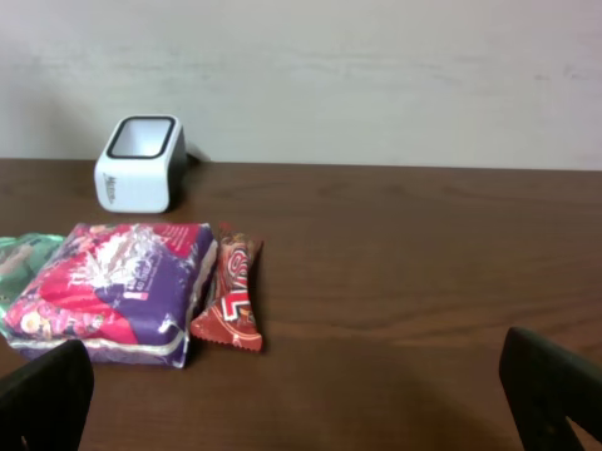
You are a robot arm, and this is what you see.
Please compare pixel x=221, y=184 and pixel x=411, y=431 and say which is nearer to the camera.
pixel x=411, y=431

Using depth, how far is pixel x=563, y=327 from pixel x=512, y=102? A rough figure will do.
approximately 0.33 metres

whether pixel x=563, y=327 is farther from the viewer than pixel x=369, y=45
no

is pixel x=349, y=234 behind pixel x=512, y=102 depth-wise
no

Estimate the distance from the camera to pixel x=233, y=78. A rough figure will do.
approximately 0.54 metres

